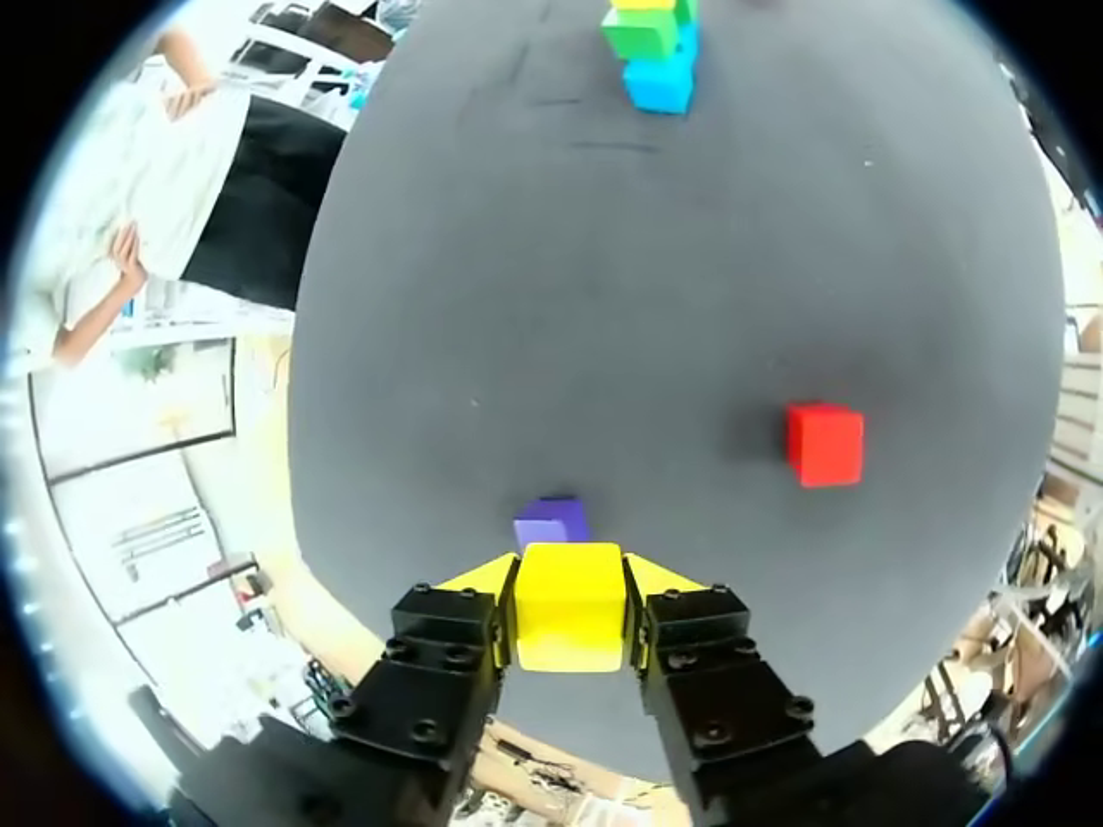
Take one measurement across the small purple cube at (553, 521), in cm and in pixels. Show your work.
True size ≈ 3.8 cm
Endpoints: (514, 527), (584, 517)
Size in pixels = √((584 - 514)² + (527 - 517)²) = 71 px
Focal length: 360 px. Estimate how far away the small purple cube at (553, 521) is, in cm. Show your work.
Distance from the camera = focal length × true size / size in pixels = 360 × 3.8 / 71 = 19.3 cm
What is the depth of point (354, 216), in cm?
24.5
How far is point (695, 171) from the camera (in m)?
0.150
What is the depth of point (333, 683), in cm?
216.7
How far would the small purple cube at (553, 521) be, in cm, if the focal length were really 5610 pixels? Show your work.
Distance from the camera = focal length × true size / size in pixels = 5610 × 3.8 / 71 = 300.3 cm
